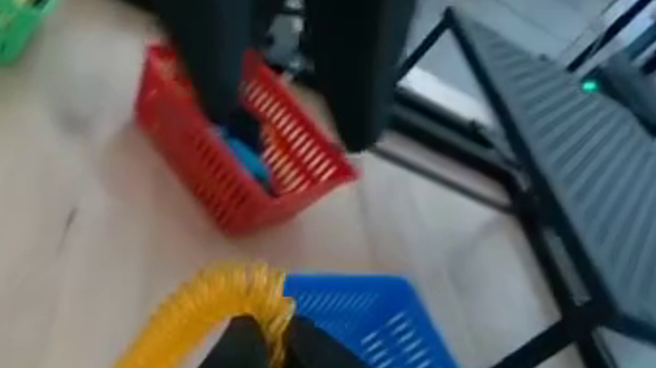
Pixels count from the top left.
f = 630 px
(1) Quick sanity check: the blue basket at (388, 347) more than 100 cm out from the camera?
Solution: no
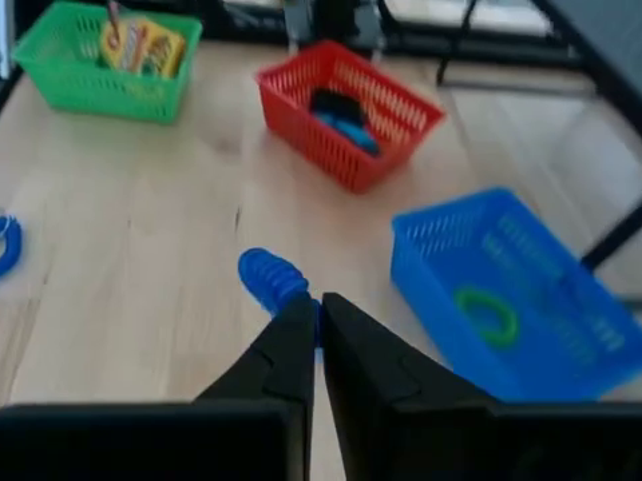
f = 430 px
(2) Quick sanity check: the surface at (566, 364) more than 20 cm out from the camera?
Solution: yes
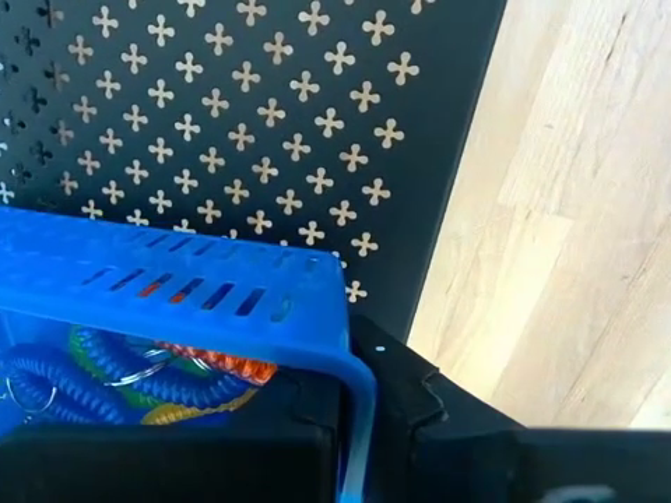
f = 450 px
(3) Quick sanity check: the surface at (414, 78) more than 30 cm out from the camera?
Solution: no
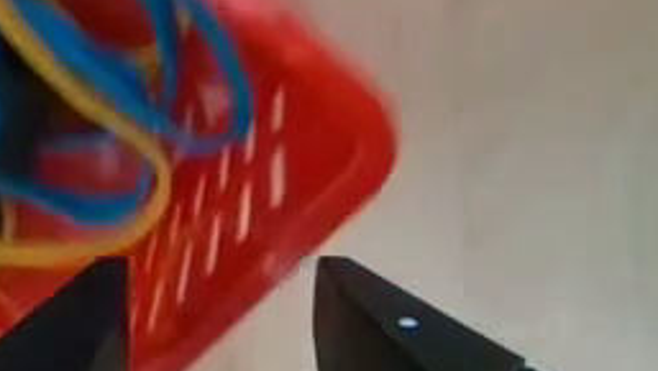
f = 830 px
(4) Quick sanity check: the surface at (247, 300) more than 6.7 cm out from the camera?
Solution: yes
